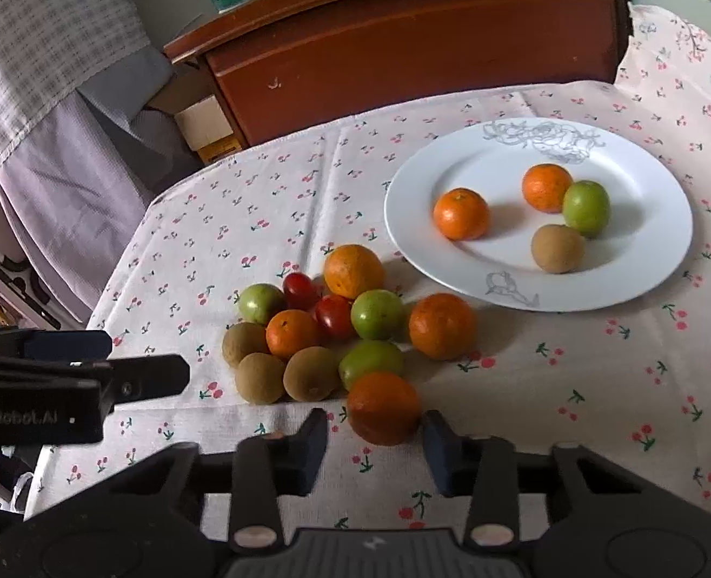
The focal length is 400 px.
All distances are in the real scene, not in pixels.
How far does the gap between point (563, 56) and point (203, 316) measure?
42.0 cm

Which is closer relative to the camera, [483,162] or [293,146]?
[483,162]

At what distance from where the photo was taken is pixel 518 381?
168 mm

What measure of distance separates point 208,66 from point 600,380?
45.7 cm

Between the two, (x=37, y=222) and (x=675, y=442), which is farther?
(x=37, y=222)

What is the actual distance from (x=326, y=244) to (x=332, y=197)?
58mm

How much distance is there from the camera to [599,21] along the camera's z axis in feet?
0.95

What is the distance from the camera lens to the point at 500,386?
17.0 cm

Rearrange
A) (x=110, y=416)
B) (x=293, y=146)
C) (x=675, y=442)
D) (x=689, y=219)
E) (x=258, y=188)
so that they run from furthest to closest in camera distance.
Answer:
(x=293, y=146) → (x=258, y=188) → (x=110, y=416) → (x=689, y=219) → (x=675, y=442)

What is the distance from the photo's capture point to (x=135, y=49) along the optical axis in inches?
20.64

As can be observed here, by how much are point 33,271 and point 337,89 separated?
0.73m

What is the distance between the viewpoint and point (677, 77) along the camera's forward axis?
0.23m

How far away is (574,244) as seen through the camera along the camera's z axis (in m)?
0.18

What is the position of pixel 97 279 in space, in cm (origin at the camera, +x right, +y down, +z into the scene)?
(-44.9, -2.6, 59.6)

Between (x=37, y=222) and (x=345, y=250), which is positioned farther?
(x=37, y=222)

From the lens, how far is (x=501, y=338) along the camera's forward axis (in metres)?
0.19

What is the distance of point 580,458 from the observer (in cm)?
7.2

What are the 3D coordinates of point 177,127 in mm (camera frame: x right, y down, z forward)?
(-284, -260, 562)

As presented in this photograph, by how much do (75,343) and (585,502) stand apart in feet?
0.74

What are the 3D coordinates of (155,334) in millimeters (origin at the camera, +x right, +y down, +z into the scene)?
(-153, 32, 281)

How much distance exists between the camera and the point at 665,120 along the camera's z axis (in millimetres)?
264

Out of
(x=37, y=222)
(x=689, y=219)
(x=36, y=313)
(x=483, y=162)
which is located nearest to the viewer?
(x=689, y=219)

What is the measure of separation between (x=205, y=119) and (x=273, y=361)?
1.609 feet
